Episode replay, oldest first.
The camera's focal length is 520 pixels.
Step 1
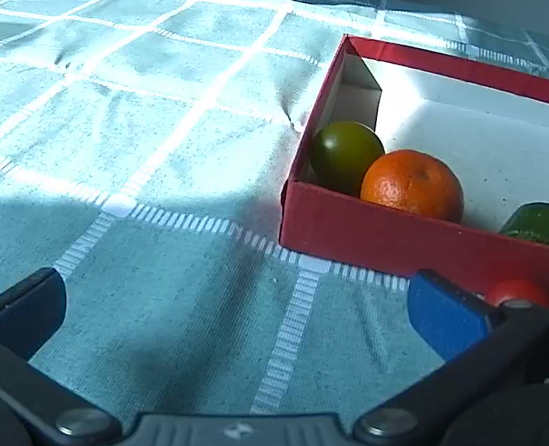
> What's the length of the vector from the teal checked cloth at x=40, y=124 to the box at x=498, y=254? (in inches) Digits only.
9.3
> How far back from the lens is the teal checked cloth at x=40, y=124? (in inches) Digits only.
10.4
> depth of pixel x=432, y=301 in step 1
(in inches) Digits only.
5.0
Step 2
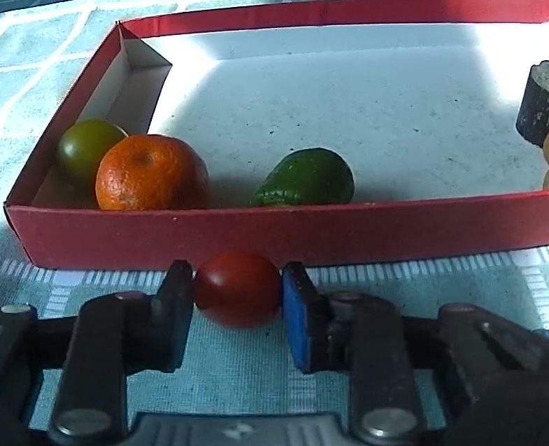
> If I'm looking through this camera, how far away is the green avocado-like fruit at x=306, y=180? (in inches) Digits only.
7.2
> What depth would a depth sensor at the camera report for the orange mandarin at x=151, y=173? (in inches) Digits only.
7.3
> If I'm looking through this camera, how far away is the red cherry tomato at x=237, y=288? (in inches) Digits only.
5.5
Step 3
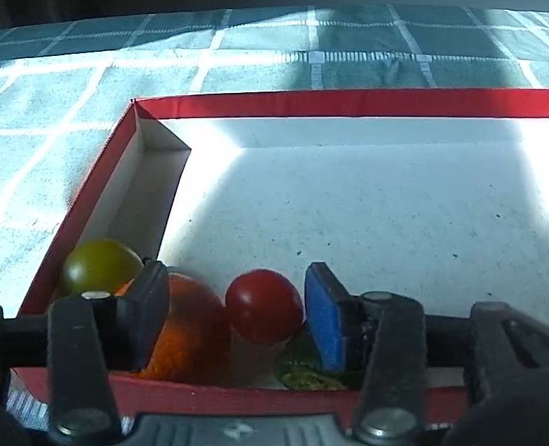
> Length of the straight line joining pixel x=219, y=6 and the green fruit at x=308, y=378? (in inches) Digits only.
44.0
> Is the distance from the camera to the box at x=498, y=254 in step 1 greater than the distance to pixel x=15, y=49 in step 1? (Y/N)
N
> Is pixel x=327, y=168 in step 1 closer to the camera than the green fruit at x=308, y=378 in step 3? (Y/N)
N
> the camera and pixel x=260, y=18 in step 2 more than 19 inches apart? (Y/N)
N
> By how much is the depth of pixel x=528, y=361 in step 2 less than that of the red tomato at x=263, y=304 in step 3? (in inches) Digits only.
3.8
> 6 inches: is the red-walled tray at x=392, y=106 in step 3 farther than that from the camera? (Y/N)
Y
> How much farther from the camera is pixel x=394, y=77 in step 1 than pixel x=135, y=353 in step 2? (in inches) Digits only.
9.6
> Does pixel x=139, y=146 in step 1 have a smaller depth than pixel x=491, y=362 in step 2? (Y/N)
N
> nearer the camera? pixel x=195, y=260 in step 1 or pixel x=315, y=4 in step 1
pixel x=195, y=260 in step 1
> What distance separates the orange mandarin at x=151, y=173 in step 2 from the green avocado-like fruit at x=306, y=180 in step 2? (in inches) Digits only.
2.2
